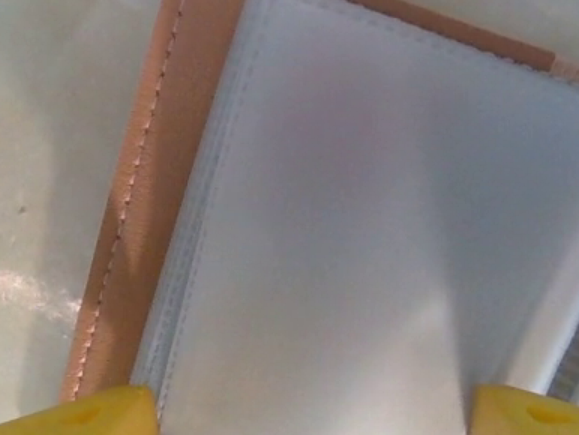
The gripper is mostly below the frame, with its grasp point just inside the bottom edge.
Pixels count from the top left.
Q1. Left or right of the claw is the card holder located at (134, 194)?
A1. Left.

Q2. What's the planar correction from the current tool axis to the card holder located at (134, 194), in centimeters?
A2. Left by 2.9 cm, then up by 3.1 cm.

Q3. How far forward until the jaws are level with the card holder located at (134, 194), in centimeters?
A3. 1.6 cm.

